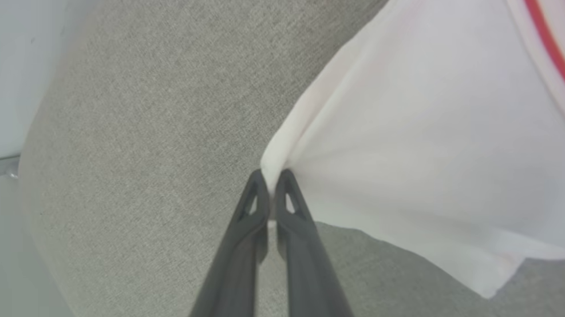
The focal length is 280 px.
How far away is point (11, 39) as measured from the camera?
1.116ft

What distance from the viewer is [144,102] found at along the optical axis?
0.610 feet

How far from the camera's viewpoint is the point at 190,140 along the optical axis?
17.2 centimetres

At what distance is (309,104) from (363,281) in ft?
0.300

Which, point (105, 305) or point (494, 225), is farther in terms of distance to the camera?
point (105, 305)

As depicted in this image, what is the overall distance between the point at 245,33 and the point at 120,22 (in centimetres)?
10.6

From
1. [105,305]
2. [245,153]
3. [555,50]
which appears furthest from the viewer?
[105,305]

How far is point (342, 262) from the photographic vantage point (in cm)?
14.2

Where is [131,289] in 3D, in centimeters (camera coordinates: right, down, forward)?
(-11.7, 10.2, 21.6)

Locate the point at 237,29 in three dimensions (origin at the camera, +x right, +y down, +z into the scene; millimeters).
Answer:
(-24, -70, 151)

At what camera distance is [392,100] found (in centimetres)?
11.8

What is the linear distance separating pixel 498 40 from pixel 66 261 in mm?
349

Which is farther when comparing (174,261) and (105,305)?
(105,305)

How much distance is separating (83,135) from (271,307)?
191 mm

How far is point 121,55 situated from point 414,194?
204mm

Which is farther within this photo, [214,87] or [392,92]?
[214,87]

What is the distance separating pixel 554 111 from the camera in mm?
98

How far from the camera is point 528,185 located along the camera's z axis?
0.105 m

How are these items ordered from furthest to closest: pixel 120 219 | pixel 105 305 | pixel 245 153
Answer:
pixel 105 305, pixel 120 219, pixel 245 153

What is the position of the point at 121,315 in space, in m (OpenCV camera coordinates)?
(-0.133, 0.130, 0.229)

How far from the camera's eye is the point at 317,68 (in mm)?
135

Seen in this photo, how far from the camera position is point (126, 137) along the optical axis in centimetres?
19.6

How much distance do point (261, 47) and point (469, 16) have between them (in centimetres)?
9.3
